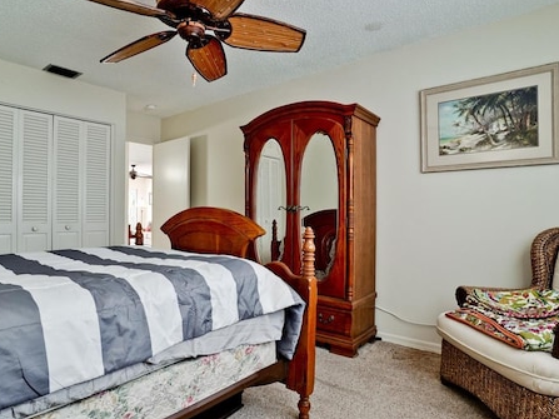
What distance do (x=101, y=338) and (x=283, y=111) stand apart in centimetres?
239

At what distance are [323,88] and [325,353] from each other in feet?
7.62

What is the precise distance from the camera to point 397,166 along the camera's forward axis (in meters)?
3.10

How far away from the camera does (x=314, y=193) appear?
302cm

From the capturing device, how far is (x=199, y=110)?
4650mm

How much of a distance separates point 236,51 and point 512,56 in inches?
79.0

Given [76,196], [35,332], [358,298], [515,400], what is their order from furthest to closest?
[76,196] → [358,298] → [515,400] → [35,332]

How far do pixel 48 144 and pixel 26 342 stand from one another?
319cm

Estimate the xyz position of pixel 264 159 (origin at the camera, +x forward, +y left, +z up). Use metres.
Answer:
(3.32, 0.14, 0.44)

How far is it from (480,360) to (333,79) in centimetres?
256

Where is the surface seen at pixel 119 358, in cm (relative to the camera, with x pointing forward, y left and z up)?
(116, 50, -47)

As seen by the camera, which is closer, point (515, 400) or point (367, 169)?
point (515, 400)

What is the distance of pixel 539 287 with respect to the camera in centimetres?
225

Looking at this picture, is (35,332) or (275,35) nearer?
(35,332)

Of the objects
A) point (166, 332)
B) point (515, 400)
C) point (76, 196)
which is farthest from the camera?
point (76, 196)

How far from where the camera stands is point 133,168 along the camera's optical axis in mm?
8648

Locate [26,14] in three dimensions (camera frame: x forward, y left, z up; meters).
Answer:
(2.48, 1.72, 1.32)

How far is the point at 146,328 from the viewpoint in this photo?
1.24 m

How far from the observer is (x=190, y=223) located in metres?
2.54

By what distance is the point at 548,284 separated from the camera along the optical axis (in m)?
2.26

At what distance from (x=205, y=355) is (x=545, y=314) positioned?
5.59 ft

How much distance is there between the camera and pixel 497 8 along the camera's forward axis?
2.52 m

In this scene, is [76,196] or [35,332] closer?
[35,332]
